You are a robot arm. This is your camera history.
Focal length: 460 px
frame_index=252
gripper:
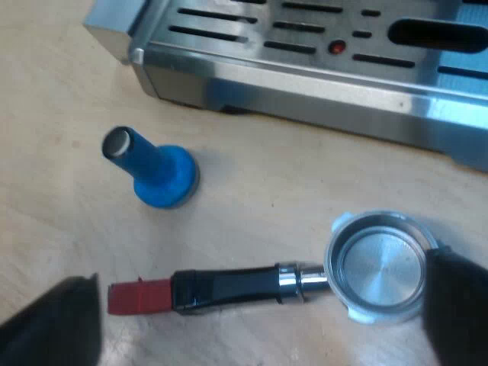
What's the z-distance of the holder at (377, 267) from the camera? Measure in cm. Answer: ~26.2 cm.
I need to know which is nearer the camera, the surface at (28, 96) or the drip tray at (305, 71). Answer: The drip tray at (305, 71).
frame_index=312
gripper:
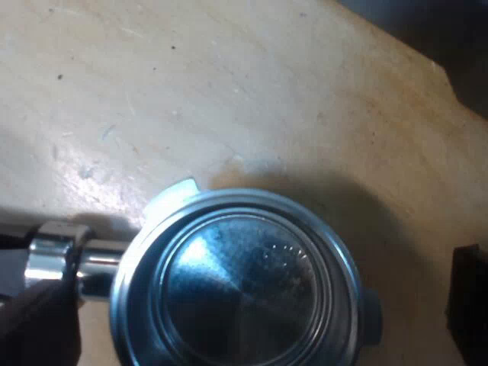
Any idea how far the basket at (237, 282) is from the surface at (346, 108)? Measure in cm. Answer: ~6.2 cm.
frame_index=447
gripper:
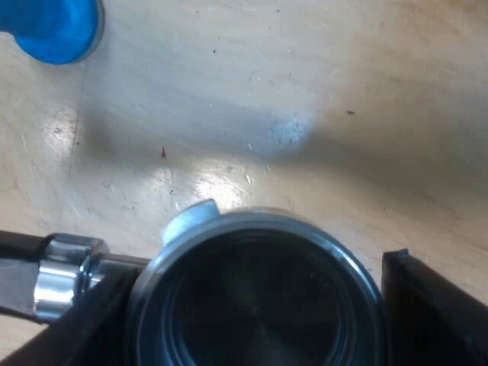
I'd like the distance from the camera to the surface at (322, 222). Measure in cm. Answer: ~24.5 cm.
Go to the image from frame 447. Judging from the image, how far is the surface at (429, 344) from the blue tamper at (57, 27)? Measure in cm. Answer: ~22.0 cm.
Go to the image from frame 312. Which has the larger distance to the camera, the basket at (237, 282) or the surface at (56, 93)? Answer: The surface at (56, 93).
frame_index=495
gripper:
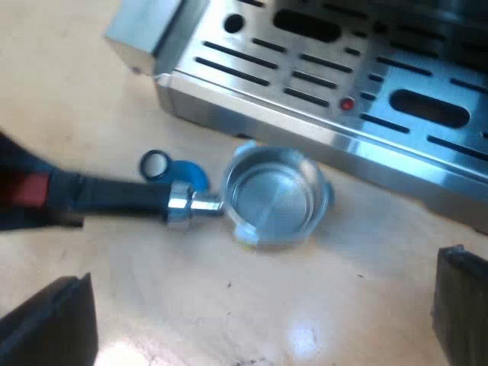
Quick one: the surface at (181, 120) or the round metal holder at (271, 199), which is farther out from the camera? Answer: The surface at (181, 120).
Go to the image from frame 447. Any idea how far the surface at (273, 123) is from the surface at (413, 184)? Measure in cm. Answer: ~7.6 cm.
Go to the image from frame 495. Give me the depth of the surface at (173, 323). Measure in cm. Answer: ~37.1 cm.
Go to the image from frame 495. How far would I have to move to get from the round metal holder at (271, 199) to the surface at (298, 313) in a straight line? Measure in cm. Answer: ~10.3 cm.
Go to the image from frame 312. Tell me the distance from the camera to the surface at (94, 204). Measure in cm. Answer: ~14.6 cm.
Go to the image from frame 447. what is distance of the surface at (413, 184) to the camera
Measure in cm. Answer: ~23.1 cm.
